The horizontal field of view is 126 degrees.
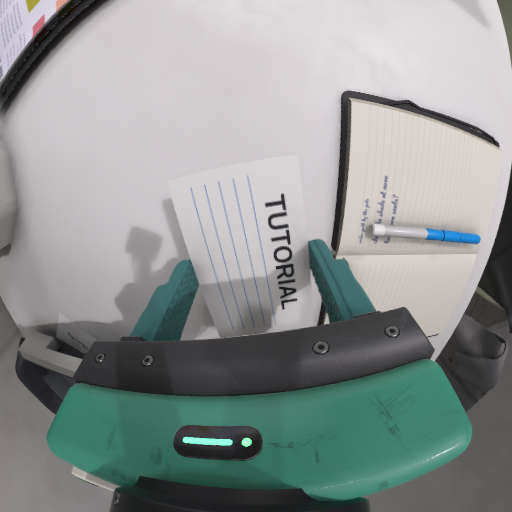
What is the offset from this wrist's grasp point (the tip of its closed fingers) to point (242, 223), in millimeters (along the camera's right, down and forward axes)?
(-5, -24, -15)

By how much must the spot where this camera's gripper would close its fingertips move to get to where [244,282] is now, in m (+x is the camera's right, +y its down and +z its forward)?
(-0.004, 0.013, 0.004)

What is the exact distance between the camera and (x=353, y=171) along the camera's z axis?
16.3 cm

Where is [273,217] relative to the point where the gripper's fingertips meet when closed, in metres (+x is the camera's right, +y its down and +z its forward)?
(0.014, -0.027, -0.017)

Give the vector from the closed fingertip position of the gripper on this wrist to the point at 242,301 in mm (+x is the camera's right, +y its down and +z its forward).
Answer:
(-6, 28, 12)

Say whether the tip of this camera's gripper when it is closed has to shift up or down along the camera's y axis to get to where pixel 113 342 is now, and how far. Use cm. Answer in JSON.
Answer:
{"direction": "down", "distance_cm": 2.6}

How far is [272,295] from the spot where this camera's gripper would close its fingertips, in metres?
0.029

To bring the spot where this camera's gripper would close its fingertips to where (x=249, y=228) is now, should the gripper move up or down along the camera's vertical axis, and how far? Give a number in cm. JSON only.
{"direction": "up", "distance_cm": 2.1}

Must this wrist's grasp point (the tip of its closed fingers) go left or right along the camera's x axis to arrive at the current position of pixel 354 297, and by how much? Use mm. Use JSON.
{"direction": "right", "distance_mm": 43}

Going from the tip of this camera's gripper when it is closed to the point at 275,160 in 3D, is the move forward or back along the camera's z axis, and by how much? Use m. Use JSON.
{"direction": "back", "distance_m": 0.032}

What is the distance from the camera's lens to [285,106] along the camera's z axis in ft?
0.495

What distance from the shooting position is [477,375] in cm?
48.0

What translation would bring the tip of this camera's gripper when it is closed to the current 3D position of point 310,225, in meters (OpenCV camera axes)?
(0.050, -0.031, 0.043)

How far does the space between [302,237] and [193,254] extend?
2.75 inches

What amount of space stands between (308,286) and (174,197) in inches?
4.14

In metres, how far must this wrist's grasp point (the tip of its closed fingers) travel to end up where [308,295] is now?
0.048

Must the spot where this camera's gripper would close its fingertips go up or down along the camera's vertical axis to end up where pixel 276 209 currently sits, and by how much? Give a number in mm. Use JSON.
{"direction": "up", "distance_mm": 32}

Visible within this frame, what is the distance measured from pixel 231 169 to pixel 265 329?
0.121 m

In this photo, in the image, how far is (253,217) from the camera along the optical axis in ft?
0.445

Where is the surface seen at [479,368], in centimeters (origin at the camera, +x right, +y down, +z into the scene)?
(76.5, 38.5, 46.8)
